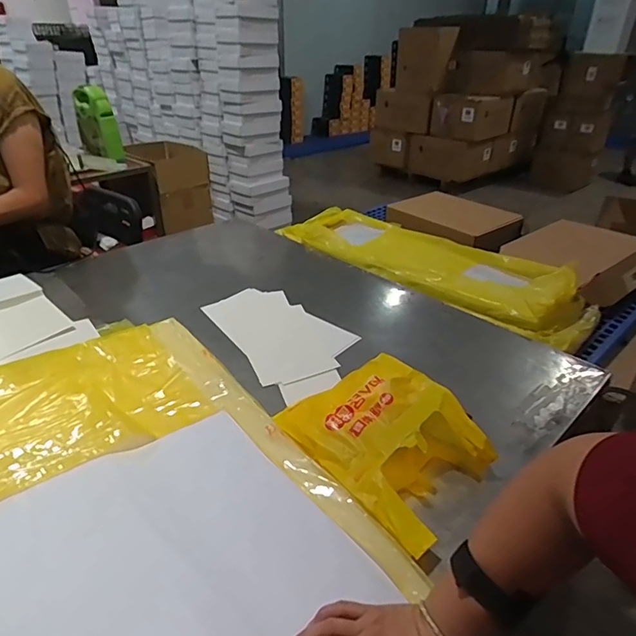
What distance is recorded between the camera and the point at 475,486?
64.0 centimetres

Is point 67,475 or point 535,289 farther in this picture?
point 535,289

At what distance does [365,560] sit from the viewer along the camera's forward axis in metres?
0.504

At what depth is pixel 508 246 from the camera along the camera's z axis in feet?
5.327

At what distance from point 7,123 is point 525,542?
4.736 ft

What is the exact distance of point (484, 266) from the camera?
1.274 meters

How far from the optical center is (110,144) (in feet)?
6.963

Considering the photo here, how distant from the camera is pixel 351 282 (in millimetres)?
1229

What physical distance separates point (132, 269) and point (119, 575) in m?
0.976

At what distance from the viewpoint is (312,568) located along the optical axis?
1.643 feet

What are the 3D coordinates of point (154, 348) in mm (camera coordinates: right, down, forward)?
(-292, 55, 838)

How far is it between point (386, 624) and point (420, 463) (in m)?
0.287

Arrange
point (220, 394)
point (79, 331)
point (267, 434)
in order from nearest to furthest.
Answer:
point (267, 434), point (220, 394), point (79, 331)

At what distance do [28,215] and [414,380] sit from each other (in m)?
1.159

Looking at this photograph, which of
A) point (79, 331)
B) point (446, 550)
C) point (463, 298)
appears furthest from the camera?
point (463, 298)

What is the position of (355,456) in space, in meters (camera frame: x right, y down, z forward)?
(0.050, 0.184, 0.626)

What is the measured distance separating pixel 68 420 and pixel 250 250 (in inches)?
29.55

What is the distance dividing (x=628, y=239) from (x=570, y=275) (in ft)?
1.465

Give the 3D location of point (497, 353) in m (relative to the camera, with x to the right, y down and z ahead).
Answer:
(0.361, 0.072, 0.946)

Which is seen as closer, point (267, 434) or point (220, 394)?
point (267, 434)

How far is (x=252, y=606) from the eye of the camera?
1.521 ft

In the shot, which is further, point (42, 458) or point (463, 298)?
point (463, 298)

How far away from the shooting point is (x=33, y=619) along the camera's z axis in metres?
0.440
